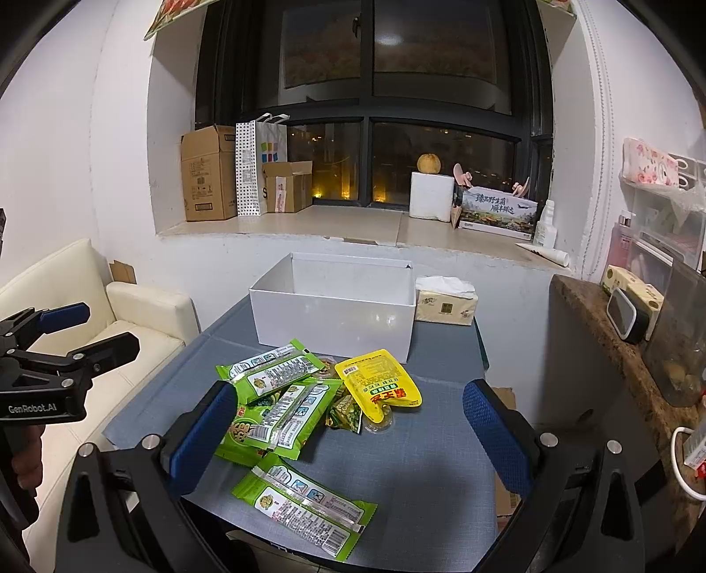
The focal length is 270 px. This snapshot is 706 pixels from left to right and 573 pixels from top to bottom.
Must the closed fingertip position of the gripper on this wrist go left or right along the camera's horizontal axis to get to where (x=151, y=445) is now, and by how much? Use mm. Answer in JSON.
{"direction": "left", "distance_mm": 62}

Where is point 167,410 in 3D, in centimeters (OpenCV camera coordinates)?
(-28.9, 17.0, 34.2)

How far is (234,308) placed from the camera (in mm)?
625

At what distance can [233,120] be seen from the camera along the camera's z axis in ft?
3.583

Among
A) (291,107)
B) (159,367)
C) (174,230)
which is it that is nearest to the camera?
(159,367)

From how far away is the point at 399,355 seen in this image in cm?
46.1

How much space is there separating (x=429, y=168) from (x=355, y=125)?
0.408 meters

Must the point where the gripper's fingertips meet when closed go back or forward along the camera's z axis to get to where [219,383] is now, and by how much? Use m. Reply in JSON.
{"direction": "back", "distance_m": 0.030}

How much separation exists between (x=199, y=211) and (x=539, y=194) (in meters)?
1.421

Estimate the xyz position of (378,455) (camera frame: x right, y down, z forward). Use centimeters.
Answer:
(4.0, 19.5, 31.1)

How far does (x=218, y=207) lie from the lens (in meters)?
0.942

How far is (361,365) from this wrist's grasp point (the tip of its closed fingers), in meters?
0.274

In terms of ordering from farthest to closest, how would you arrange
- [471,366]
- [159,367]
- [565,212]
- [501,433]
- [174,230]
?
1. [174,230]
2. [159,367]
3. [565,212]
4. [471,366]
5. [501,433]

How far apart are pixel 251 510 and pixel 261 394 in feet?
0.523

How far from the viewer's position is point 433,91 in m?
0.868

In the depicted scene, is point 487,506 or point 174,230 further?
point 174,230

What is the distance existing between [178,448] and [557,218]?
1013 mm

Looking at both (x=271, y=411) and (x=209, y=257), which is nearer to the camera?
(x=271, y=411)

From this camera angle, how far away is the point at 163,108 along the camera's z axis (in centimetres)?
66.7

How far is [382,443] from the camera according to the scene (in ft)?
1.077

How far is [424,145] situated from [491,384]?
100.5 centimetres

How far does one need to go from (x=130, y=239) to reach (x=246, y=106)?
88.6cm

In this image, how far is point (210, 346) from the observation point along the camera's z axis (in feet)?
1.621

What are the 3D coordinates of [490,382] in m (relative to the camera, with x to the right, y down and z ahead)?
(0.495, 0.270, 0.821)

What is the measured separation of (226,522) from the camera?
0.216 metres

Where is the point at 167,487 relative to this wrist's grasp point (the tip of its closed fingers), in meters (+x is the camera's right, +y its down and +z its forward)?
(-0.048, 0.011, -0.083)

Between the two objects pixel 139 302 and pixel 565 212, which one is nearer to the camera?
pixel 565 212
